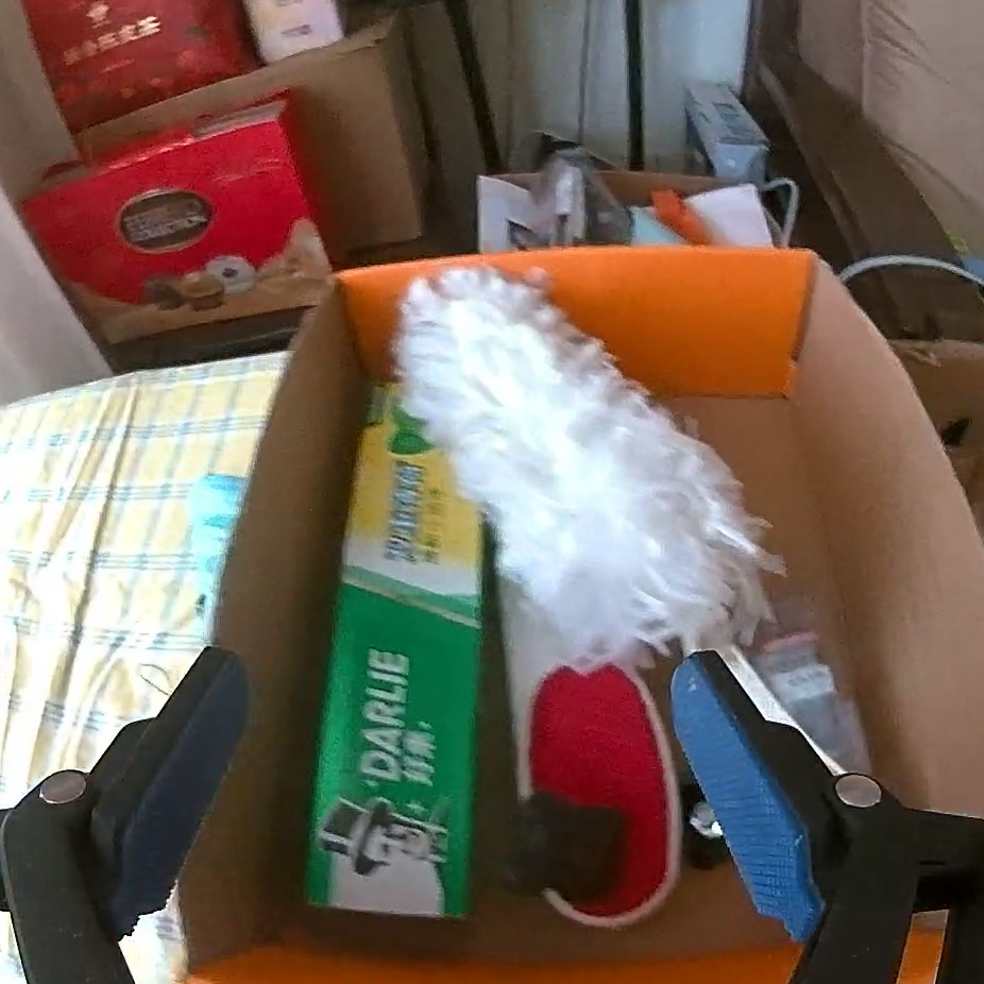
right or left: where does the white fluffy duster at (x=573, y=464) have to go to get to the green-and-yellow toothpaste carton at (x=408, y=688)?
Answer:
Left.
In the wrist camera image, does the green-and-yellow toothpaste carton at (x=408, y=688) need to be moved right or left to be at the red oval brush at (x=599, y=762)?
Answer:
Right.
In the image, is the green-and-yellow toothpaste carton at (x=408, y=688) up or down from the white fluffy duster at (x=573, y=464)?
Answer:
Down.
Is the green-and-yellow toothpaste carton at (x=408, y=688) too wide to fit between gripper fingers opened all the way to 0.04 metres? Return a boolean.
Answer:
True
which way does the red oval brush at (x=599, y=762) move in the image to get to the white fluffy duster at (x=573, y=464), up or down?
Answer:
Up.
